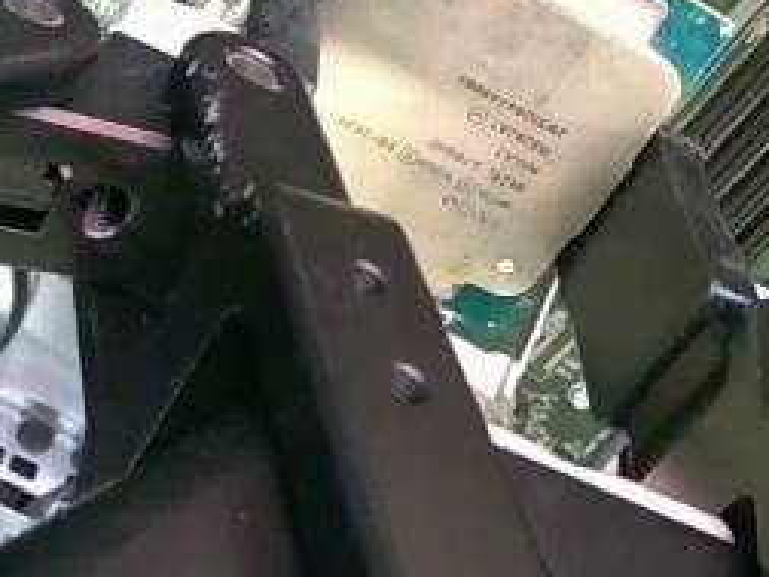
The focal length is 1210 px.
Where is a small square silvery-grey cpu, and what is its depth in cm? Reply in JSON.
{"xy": [520, 87], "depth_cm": 14.0}
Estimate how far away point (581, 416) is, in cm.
32.6
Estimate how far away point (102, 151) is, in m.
0.102
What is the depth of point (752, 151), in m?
0.286
